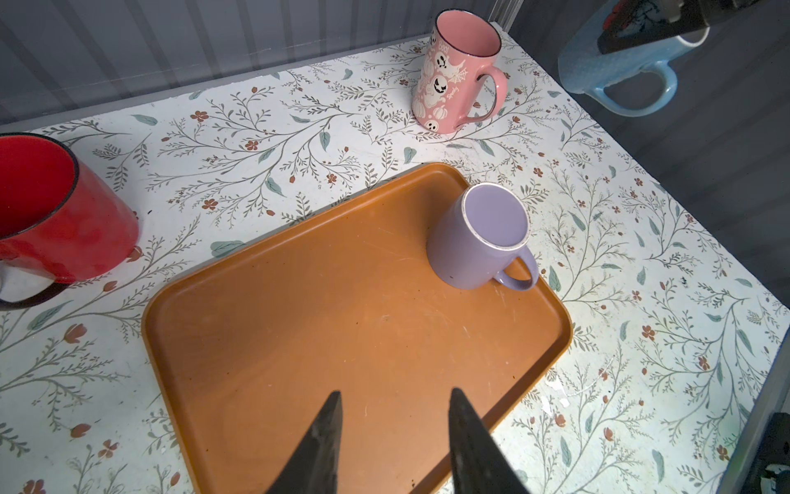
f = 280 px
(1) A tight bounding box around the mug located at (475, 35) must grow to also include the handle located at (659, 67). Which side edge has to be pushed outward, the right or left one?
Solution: right
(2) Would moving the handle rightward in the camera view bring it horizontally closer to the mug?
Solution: no
